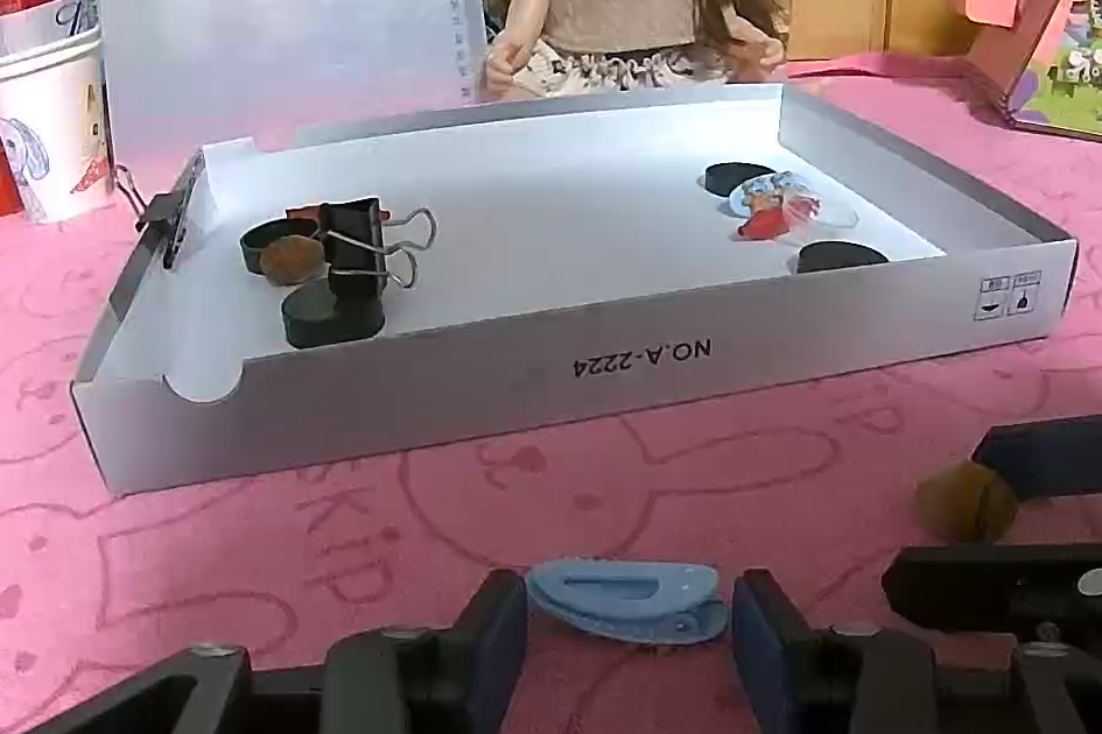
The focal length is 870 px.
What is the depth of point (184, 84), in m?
0.417
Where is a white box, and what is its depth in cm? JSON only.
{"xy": [591, 365], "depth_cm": 22.2}
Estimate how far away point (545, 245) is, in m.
0.327
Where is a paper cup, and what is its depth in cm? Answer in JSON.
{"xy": [39, 46], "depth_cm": 34.6}
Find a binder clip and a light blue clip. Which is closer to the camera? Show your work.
Binder clip: at (360, 248), depth: about 28.2 cm
Light blue clip: at (623, 601), depth: about 16.5 cm
Compare the depths: 16.5 < 28.2
Closer: light blue clip
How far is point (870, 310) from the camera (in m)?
0.242
